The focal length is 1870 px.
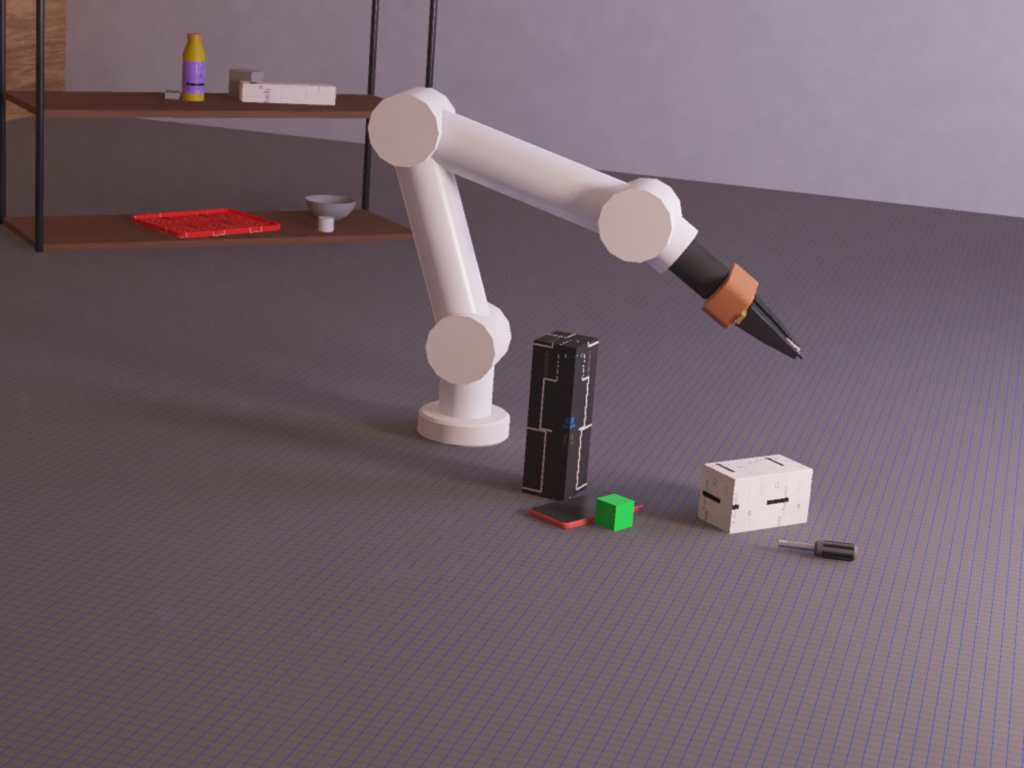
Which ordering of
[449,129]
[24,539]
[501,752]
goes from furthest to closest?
1. [449,129]
2. [24,539]
3. [501,752]

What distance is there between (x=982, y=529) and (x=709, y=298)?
1.562ft

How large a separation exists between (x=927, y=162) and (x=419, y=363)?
8.068ft

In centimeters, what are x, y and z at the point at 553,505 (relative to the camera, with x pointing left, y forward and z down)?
(-5.4, 241.2, 15.7)

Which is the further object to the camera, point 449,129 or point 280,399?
point 280,399

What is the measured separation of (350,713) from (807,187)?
144.33 inches

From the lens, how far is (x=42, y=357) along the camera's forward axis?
296.6 cm

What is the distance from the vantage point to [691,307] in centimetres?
366.8

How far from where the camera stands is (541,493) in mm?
2465

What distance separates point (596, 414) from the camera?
2874 mm

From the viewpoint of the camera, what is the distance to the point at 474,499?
2.438m

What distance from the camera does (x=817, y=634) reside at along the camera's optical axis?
207.1cm

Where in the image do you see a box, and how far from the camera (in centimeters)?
[560, 415], 242.9 centimeters

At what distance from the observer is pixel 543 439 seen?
8.029ft

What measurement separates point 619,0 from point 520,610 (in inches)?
135.67

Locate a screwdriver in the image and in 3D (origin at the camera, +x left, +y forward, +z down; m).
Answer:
[825,549], at (-0.386, 2.304, 0.204)

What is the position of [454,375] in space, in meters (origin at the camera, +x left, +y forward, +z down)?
(0.081, 2.642, -0.012)

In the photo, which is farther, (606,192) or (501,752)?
(606,192)

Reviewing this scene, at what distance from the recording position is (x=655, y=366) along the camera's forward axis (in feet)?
10.469
